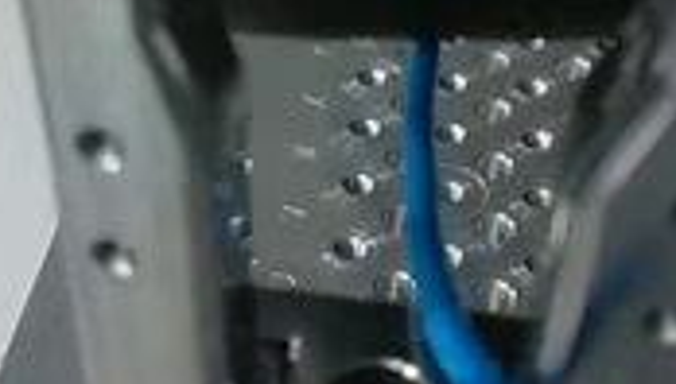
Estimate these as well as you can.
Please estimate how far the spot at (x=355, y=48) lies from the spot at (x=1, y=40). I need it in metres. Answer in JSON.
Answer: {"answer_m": 1.214}
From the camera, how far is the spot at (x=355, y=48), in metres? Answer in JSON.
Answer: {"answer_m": 0.300}
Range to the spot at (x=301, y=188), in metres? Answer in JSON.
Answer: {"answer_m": 0.262}
